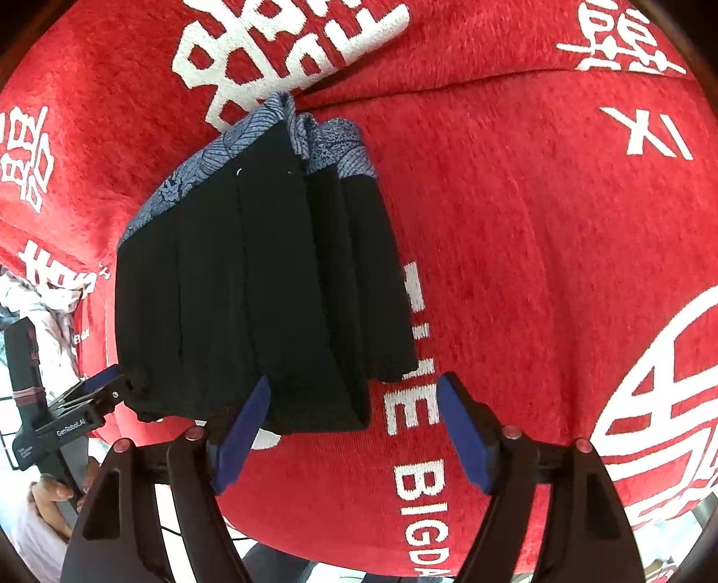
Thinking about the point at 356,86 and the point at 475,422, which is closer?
the point at 475,422

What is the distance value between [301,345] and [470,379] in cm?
9.6

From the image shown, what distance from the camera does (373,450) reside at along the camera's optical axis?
6.33 inches

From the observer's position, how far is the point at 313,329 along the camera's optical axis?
135 mm

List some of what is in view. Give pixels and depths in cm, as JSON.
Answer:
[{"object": "red cloth", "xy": [539, 224], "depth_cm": 13.7}, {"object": "pants", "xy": [269, 269], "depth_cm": 14.2}]

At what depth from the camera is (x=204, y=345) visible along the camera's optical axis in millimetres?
157

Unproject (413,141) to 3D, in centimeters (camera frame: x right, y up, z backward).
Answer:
(4.1, 11.3, -16.7)

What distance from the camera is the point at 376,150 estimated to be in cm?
17.6

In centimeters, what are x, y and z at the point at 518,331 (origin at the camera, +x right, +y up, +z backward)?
(9.5, -1.6, -13.9)

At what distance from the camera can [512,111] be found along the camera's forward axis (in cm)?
14.2

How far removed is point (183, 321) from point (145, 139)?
0.601ft

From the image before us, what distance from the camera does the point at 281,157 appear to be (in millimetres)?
143

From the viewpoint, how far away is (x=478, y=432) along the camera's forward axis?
0.242 ft

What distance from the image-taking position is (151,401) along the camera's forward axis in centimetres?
17.2

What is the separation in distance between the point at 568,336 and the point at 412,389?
10.2 centimetres

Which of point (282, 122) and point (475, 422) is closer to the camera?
point (475, 422)

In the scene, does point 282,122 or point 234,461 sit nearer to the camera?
point 234,461

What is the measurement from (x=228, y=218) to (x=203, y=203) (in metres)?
0.034
